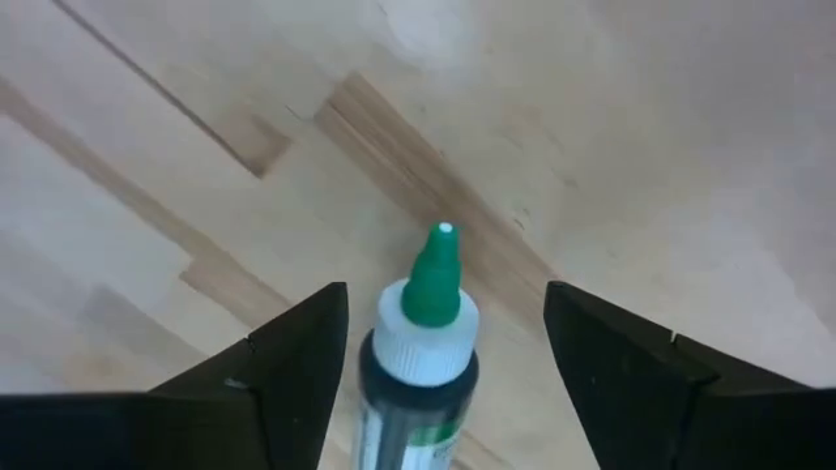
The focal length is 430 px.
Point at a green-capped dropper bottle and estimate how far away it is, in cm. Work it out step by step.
Location: (419, 364)
Opposite edges: (364, 343), (473, 350)
Span in the image = √((473 − 364)² + (350 − 343)²) = 109 px
Physical span ≈ 2.9 cm
Distance from the camera = focal length × physical span ÷ span in the image = 430 × 2.9 ÷ 109 = 11.4 cm
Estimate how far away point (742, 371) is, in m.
0.064
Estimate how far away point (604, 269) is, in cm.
12.0
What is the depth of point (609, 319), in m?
0.084
